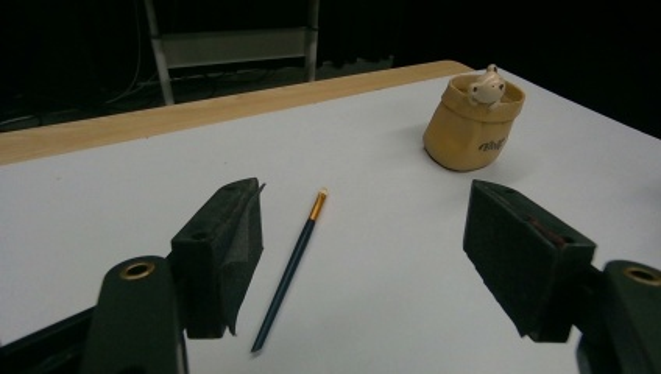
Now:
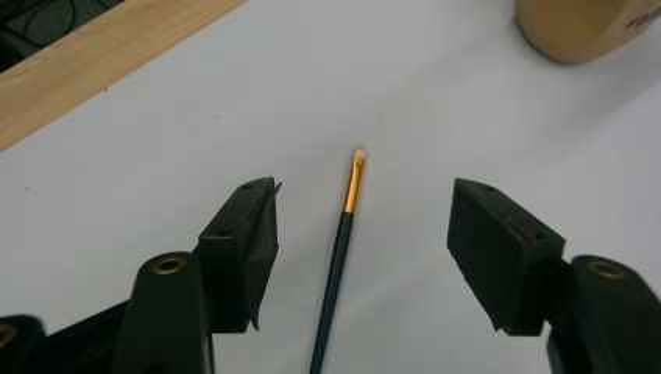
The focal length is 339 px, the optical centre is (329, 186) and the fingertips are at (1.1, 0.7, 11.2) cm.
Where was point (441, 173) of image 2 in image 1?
[380, 215]
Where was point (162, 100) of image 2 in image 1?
[188, 149]
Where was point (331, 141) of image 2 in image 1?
[304, 184]
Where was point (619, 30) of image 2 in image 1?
[476, 150]
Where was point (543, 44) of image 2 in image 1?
[439, 158]
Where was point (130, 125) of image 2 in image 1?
[158, 157]
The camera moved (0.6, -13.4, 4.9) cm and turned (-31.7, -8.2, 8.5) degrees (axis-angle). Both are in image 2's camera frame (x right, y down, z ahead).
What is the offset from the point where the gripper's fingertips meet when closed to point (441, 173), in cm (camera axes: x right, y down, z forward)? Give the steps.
In image 1: (380, 215)
Lens distortion: small
With the camera's turn undone = (380, 215) rotated by (31.7, 8.2, -8.5) degrees = (431, -2)
Disparity in y = -2 - 173 = -175 px
Pixels from centre = -2 - 186 = -188 px
Depth = (focal length · move down - pixels from centre · move ahead) / disparity = (339 · (-13.4) - (-188) · 4.9) / (-175) = (-4542.6 - (-921.2)) / (-175) = -3621.4 / (-175) = 20.7 cm
Right of the camera = (x - centre x) · depth / focal length = (441 - 329) · 20.7 / 339 = 6.8 cm
Down from the camera = (y - centre y) · depth / focal length = (173 - 186) · 20.7 / 339 = -0.8 cm
From the fingertips = (right, down, depth) - fingertips = (6.8, -0.8, 20.7) - (1.1, 0.7, 11.2) = (5.7, -1.5, 9.5) cm
Between the fingers? no
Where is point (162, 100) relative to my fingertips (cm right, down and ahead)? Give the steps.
In image 1: (188, 149)
Lens distortion: small
With the camera's turn undone = (188, 149) rotated by (31.7, 8.2, -8.5) degrees = (198, -44)
Disparity in y = -44 - 100 = -144 px
Pixels from centre = -44 - 186 = -230 px
Depth = (focal length · move down - pixels from centre · move ahead) / disparity = (339 · (-13.4) - (-230) · 4.9) / (-144) = (-4542.6 - (-1127)) / (-144) = -3415.6 / (-144) = 23.7 cm
Right of the camera = (x - centre x) · depth / focal length = (162 - 329) · 23.7 / 339 = -11.7 cm
Down from the camera = (y - centre y) · depth / focal length = (100 - 186) · 23.7 / 339 = -6.0 cm
From the fingertips = (right, down, depth) - fingertips = (-11.7, -6.0, 23.7) - (1.1, 0.7, 11.2) = (-12.8, -6.7, 12.5) cm
Between the fingers? no
